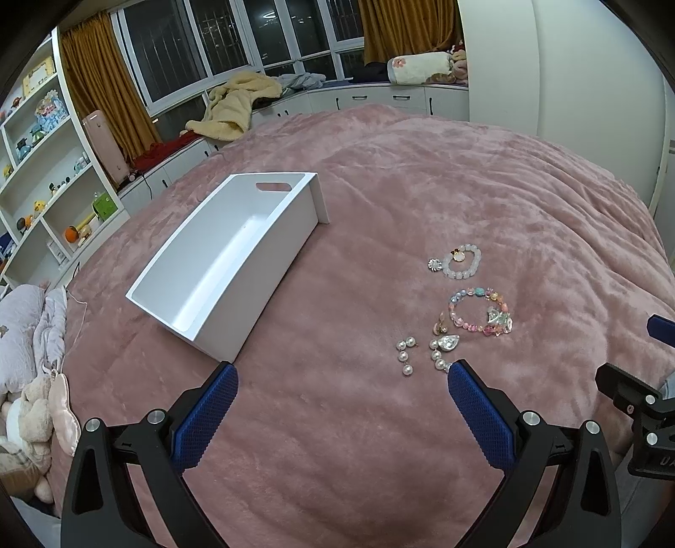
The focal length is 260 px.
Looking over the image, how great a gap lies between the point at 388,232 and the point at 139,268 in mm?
543

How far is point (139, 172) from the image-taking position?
3.850 ft

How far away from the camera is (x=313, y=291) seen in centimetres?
35.8

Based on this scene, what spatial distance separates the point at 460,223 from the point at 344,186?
0.243m

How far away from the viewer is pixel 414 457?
0.701 ft

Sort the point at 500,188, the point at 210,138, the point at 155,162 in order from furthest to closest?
the point at 210,138, the point at 155,162, the point at 500,188

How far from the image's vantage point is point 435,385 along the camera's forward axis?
10.03 inches

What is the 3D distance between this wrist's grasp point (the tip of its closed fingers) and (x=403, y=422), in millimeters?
164

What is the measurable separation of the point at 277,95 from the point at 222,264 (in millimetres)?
1988

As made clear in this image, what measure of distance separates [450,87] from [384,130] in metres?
1.081

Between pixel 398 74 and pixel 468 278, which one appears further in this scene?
pixel 398 74

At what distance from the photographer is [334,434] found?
0.247 metres

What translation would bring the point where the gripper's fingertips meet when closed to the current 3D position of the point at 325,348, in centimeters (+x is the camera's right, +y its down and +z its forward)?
(-1.7, 3.5, 17.6)

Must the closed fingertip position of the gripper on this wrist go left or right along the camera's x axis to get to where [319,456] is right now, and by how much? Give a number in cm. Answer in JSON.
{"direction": "left", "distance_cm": 2.2}

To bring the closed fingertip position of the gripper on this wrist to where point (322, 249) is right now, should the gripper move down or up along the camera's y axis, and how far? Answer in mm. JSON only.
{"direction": "up", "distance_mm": 99}

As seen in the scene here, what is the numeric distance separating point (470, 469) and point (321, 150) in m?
0.718

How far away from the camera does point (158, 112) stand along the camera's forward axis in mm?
1330

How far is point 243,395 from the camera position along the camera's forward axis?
0.285m

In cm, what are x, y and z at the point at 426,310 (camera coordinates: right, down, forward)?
(10.7, 2.5, 31.1)

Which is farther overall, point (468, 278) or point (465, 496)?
point (468, 278)

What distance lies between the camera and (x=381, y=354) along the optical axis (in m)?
0.292

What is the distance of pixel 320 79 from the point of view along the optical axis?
5.745 ft

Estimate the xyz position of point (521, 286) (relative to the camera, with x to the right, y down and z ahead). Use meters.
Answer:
(0.243, -0.006, 0.287)

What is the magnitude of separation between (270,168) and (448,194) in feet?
1.368

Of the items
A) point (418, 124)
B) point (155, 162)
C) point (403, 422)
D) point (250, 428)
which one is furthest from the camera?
point (155, 162)

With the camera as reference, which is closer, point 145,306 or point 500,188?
point 145,306

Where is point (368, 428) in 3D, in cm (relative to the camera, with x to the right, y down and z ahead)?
(3.0, 14.5, 24.5)
